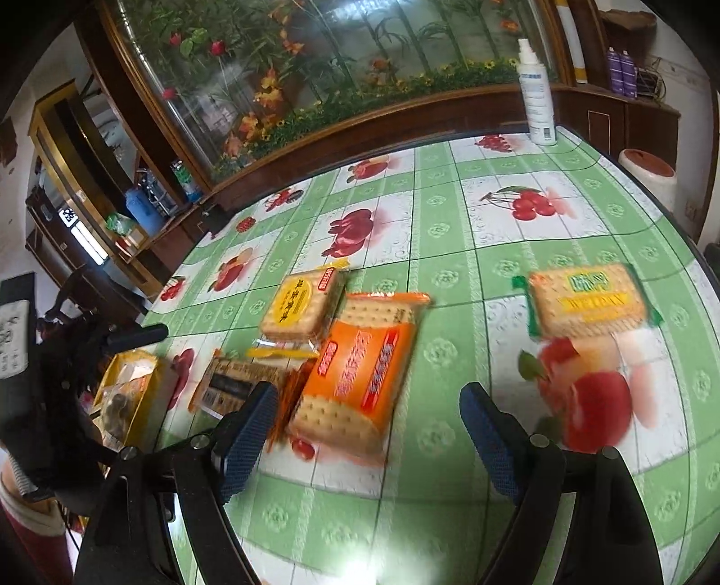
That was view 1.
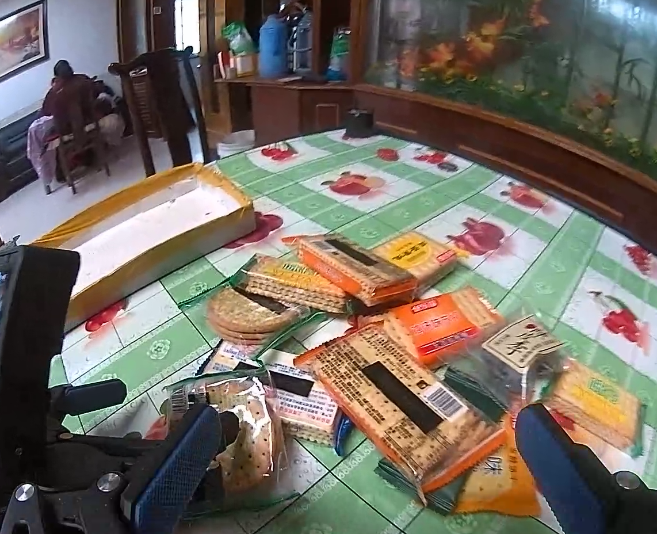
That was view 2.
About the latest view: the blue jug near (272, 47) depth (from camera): 1.589m
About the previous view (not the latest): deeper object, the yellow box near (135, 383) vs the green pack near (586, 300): the yellow box
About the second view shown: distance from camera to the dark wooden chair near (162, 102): 1.038m
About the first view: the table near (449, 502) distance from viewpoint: 0.117m
